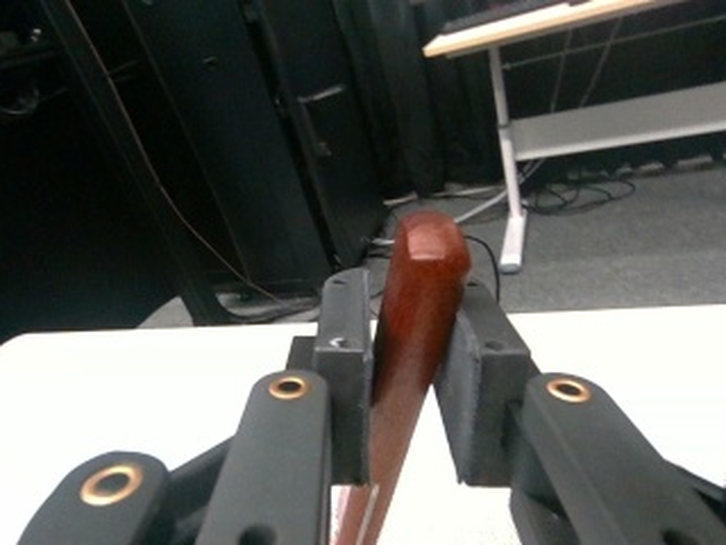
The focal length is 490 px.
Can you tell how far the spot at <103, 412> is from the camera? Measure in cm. 39.0
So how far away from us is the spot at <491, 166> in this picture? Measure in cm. 211.4
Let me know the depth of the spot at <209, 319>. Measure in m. 1.622
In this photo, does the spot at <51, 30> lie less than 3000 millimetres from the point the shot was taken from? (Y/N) Y
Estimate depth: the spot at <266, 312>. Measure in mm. 1689
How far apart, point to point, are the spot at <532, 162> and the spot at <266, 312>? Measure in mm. 1224
